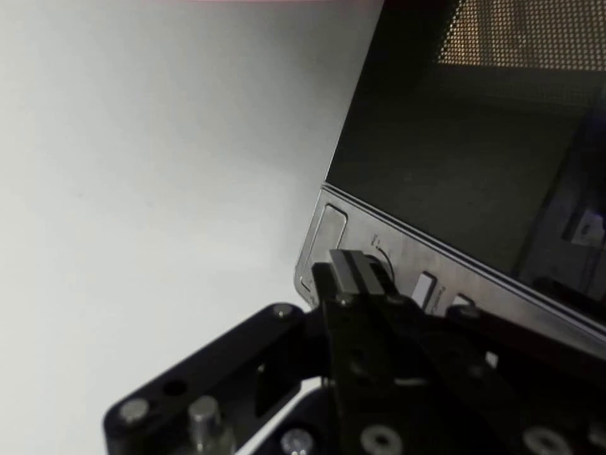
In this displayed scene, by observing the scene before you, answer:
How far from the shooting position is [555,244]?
0.565 ft

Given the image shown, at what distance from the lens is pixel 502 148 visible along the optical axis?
0.196 metres

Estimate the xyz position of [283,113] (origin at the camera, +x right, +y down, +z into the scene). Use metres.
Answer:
(-0.013, -0.074, 0.281)

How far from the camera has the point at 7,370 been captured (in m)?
0.257

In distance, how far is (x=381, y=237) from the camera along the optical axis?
0.246 meters

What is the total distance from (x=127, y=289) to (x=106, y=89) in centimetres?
12.5

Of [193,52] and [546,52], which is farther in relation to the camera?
[193,52]

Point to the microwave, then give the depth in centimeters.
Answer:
(470, 138), 21.1 centimeters

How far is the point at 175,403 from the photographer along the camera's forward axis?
8.3 centimetres

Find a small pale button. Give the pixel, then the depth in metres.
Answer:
[423, 289], 0.216 metres

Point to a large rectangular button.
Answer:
[329, 228]

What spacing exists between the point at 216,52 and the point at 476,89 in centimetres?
14.2

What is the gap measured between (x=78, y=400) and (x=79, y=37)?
0.233m

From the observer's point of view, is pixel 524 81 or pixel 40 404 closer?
pixel 524 81

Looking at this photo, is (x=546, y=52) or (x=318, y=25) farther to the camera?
(x=318, y=25)

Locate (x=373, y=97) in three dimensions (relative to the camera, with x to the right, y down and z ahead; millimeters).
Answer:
(43, -81, 273)

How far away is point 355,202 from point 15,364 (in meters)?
0.238

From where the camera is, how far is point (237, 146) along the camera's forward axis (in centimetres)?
27.5

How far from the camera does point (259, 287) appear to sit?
321 millimetres

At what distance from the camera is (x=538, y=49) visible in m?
0.192
